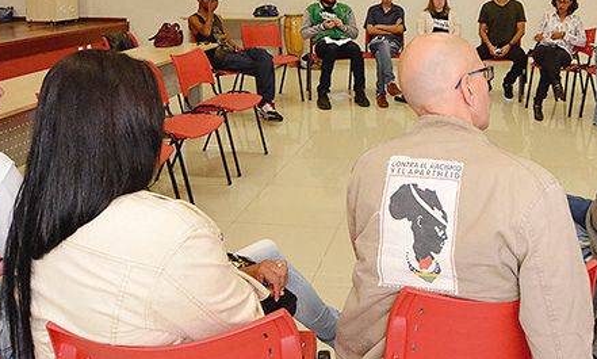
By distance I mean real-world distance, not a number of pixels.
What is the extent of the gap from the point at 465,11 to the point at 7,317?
26.8 feet

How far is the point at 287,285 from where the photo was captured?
2.13m

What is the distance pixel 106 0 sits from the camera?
10.4m

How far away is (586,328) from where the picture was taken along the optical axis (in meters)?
1.41

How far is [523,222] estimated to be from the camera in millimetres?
1374

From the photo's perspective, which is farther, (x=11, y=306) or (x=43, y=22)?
(x=43, y=22)

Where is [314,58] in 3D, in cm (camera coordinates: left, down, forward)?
(-18, -125, 758)

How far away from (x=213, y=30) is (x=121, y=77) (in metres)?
5.46

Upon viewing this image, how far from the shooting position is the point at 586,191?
13.9 ft

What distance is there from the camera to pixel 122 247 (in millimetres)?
1393

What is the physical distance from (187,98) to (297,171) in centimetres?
98

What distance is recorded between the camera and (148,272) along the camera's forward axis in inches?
54.7

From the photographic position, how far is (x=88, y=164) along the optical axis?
4.75ft

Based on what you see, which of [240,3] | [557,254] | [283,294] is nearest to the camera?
[557,254]

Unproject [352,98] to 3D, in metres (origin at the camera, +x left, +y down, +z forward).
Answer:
(-0.56, -0.82, 7.39)

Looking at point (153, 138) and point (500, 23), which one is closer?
point (153, 138)

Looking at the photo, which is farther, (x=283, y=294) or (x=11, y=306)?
(x=283, y=294)

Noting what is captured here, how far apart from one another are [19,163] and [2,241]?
135 inches

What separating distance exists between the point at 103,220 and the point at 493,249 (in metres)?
0.74

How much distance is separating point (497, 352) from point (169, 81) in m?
4.85

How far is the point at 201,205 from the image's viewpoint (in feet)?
14.2

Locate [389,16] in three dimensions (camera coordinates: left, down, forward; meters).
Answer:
(-0.97, -1.73, 7.64)

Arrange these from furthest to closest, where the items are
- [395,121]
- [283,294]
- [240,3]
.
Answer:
[240,3] > [395,121] > [283,294]
